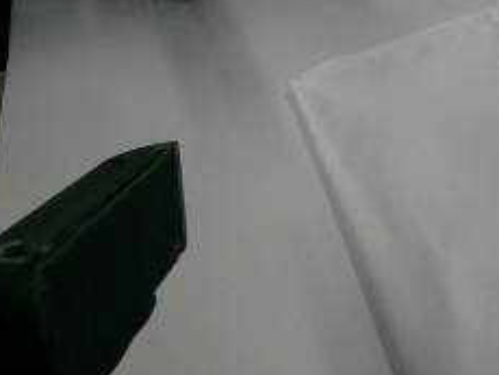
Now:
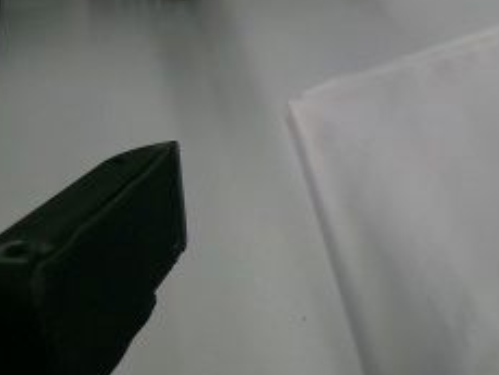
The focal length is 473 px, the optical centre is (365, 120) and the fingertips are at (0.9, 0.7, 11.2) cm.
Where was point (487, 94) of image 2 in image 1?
[464, 69]
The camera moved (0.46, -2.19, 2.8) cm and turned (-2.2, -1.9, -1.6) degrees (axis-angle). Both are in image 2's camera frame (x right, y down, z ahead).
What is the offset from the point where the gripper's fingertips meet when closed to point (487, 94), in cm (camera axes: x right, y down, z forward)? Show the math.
Match in image 1: (464, 69)
Lens distortion: small
Without the rotation = (464, 69) rotated by (2.2, 1.9, 1.6) degrees = (483, 53)
Parallax in y = 53 - 94 = -41 px
Pixels from centre = 53 - 120 = -67 px
Depth = (focal length · move down - pixels from centre · move ahead) / parallax = (473 · (-2.19) - (-67) · 2.8) / (-41) = (-1035.87 - (-187.6)) / (-41) = -848.27 / (-41) = 20.7 cm
Right of the camera = (x - centre x) · depth / focal length = (487 - 365) · 20.7 / 473 = 5.3 cm
Down from the camera = (y - centre y) · depth / focal length = (94 - 120) · 20.7 / 473 = -1.1 cm
Offset = (right, down, depth) - fingertips = (5.3, -1.1, 20.7) - (0.9, 0.7, 11.2) = (4.4, -1.8, 9.5) cm
Between the fingers? no
